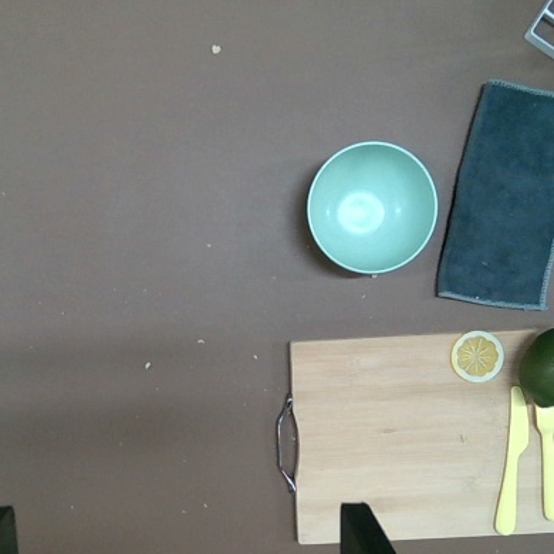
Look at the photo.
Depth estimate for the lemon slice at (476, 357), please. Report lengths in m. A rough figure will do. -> about 0.61 m
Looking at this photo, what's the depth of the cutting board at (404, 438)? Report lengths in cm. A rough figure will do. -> about 62 cm
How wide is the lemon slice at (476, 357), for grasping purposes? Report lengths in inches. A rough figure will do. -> about 2 in
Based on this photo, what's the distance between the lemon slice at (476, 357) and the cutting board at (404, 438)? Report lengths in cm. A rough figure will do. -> about 12 cm
